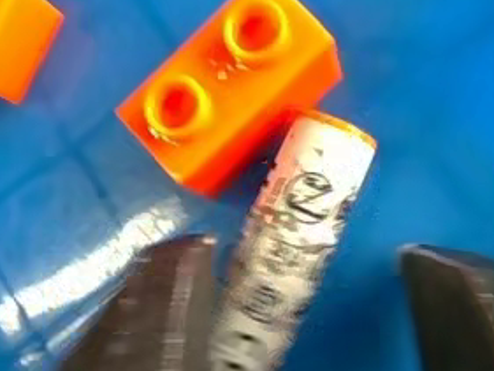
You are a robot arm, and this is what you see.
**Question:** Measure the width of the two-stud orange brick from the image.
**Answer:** 20 millimetres

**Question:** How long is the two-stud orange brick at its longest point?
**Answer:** 31 millimetres

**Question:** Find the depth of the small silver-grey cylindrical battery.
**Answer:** 106 millimetres

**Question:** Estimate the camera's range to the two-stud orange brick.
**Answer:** 102 millimetres

